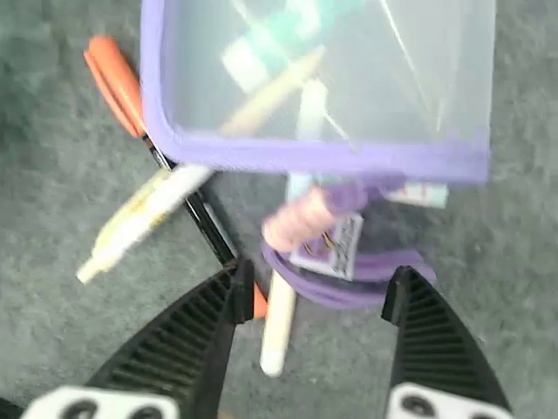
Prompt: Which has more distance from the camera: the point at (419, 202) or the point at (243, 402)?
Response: The point at (243, 402).

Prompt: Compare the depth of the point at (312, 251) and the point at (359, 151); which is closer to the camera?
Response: The point at (359, 151).

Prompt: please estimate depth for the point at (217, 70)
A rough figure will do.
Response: 17 cm.

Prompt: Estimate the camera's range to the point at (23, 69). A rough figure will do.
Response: 17 cm.

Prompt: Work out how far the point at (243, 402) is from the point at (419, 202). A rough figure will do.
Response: 13 cm.

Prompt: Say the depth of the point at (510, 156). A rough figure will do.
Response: 19 cm.

